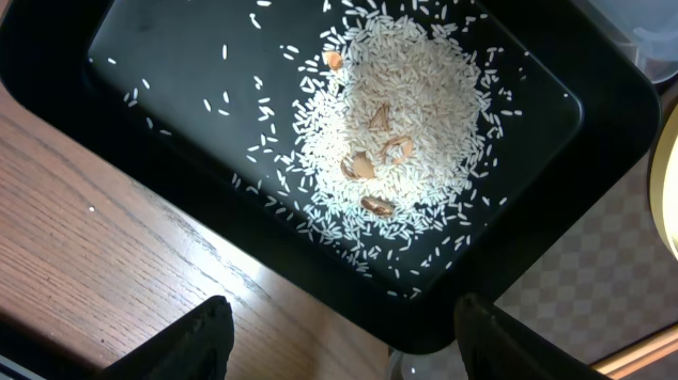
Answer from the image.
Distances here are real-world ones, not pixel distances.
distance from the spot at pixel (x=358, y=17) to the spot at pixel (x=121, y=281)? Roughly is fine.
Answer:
226mm.
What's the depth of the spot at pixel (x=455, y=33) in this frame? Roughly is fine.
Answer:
188mm.
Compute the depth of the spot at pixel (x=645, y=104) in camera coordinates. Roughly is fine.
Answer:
165mm.
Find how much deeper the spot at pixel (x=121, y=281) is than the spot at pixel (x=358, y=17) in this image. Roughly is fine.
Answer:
48mm.
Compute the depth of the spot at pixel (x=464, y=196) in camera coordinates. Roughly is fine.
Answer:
215mm.
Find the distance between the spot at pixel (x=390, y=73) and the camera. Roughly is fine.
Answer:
189mm.
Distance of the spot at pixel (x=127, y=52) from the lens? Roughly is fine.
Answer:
189mm.
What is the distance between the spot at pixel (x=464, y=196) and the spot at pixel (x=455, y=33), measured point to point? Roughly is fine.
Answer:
95mm.
